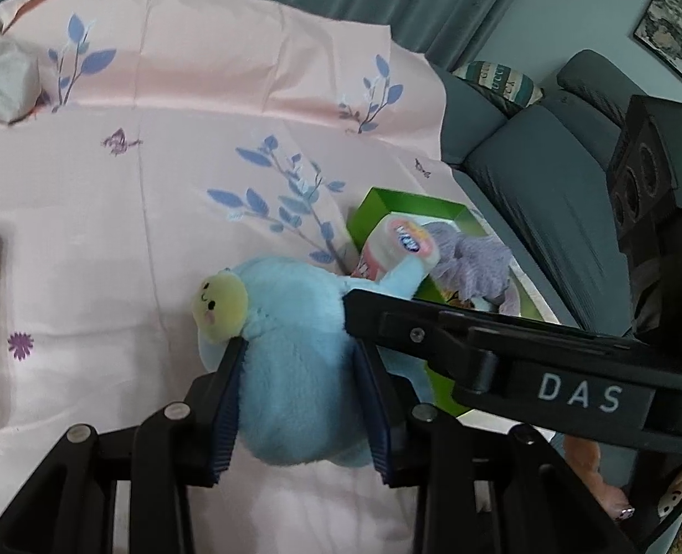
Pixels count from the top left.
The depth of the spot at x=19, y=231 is 21.0 cm.
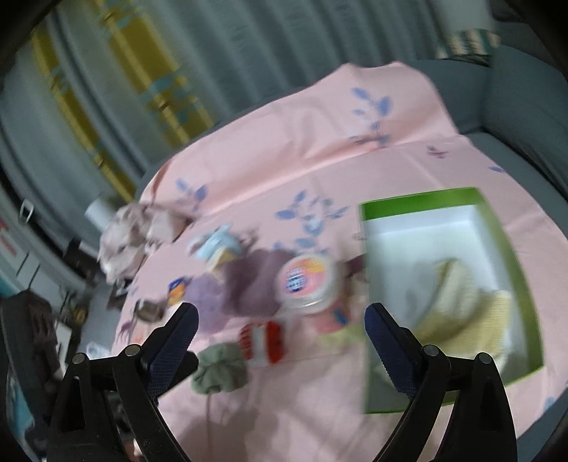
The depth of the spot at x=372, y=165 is 46.1 cm.
